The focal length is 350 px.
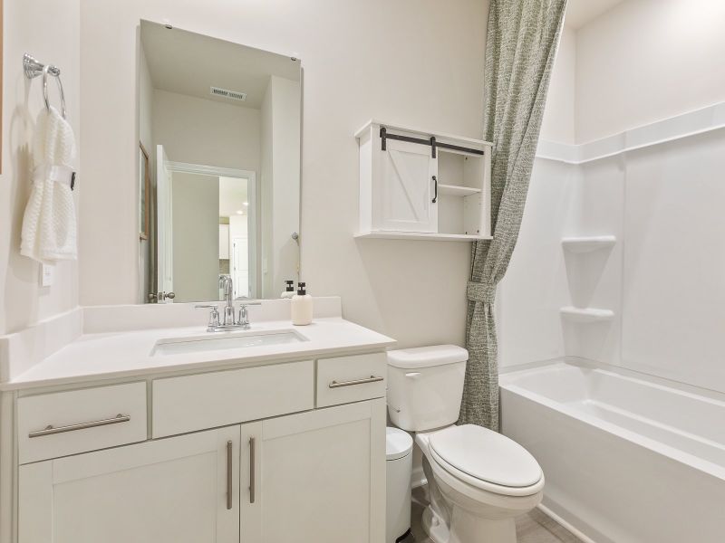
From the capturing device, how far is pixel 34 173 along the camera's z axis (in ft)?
2.97

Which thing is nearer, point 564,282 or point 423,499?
point 423,499

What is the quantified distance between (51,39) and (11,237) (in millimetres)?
633

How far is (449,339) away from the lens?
2.04 meters

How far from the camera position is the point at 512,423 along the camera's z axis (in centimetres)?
191

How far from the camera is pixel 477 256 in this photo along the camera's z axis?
201 centimetres

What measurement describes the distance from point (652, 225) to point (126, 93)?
2688mm

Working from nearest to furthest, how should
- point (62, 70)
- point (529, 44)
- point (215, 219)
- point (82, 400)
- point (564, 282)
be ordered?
point (82, 400), point (62, 70), point (215, 219), point (529, 44), point (564, 282)

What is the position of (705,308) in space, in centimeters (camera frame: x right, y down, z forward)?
(177, 19, 181)

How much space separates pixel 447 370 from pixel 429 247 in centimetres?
67

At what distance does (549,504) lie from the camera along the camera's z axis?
1.70 m

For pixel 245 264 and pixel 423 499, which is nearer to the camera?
pixel 245 264

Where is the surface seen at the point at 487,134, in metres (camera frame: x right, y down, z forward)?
(0.71, -0.79, 2.01)

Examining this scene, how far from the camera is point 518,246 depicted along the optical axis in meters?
2.25

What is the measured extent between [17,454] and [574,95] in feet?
10.8

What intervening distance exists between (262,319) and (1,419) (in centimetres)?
86

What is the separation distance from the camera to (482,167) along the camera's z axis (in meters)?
1.94

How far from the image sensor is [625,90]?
2189 mm

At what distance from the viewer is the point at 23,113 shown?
2.97 feet

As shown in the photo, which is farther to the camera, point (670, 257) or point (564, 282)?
point (564, 282)

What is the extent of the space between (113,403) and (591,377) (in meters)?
2.57

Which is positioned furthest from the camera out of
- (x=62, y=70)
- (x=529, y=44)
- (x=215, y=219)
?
(x=529, y=44)

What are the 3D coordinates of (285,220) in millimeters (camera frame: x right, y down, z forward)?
(-350, -234, 1606)
